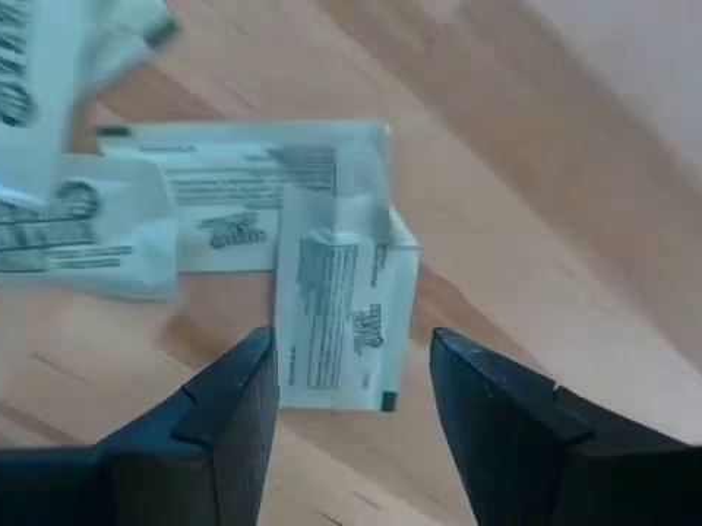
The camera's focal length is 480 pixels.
Taking depth into account, what's the distance between the point at 22,399 and the point at 688,272, in cm? Roughly is fine. Best guess: 18 cm.
How far does the camera sit from the point at 66,415, in cm? Roughly is fine. Close to 13 cm.
Quick one: depth of the point at 506,238, in cm? Roughly is fine. About 12 cm from the camera.
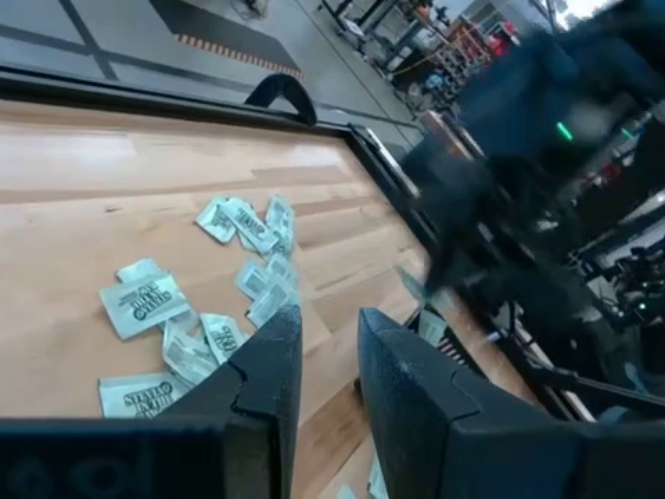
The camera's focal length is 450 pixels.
Taking depth into account, what's the distance between the point at 175,36 and the point at 94,412, in cm? Roughly is fine. Best guess: 285 cm.
How far does the camera sit from the point at 395,313, in cm? Roughly is fine. Close to 56 cm.
Quick one: depth of the point at 175,36, in cm? Roughly is fine. About 261 cm from the camera.
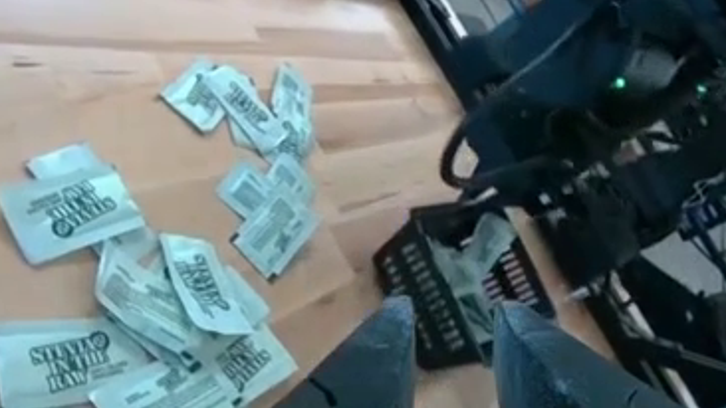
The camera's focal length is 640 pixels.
Taking depth into account, what's the distance between the point at 625,151 and the point at 373,102, in cm? Roughly is fine. Best guess: 31 cm.
How far does the camera sit from the point at 30,230, in cm? Roughly is fine. Close to 28 cm.
Quick one: depth of the point at 373,102, in cm? Roughly is fine. About 59 cm from the camera.
